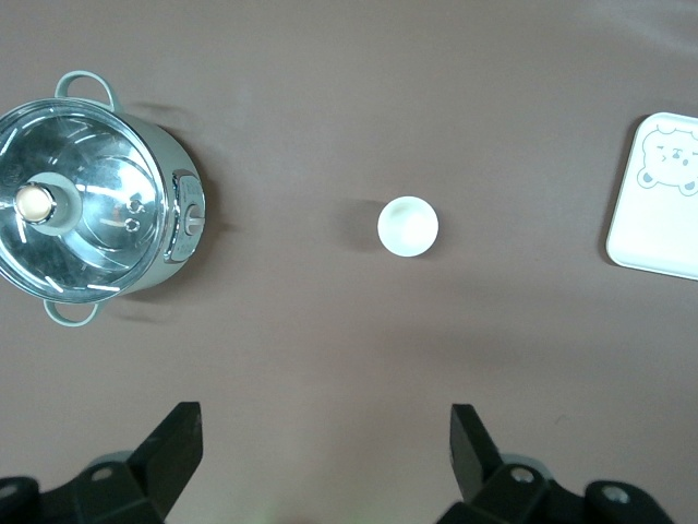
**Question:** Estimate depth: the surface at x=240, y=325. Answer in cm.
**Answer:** Approximately 65.4 cm.

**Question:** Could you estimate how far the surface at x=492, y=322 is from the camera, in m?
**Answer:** Close to 0.645 m.

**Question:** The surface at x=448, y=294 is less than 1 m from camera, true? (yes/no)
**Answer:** Yes

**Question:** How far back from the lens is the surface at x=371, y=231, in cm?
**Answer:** It's 63.1 cm away.

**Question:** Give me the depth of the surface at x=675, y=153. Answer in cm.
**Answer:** Approximately 60.1 cm.

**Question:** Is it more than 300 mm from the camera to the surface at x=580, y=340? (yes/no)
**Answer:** Yes

